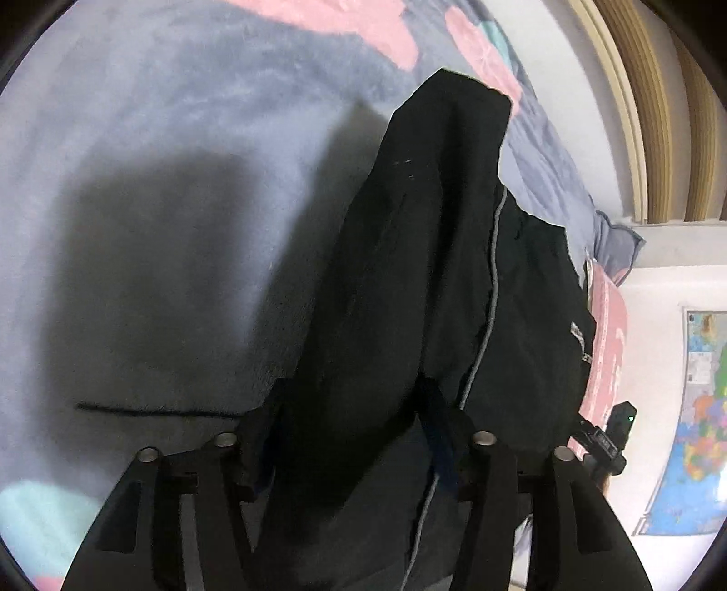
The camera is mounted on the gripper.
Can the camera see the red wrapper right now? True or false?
False.

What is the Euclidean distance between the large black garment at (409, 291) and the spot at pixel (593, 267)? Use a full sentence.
The direct distance between the large black garment at (409, 291) and the spot at pixel (593, 267) works out to 86.8 cm.

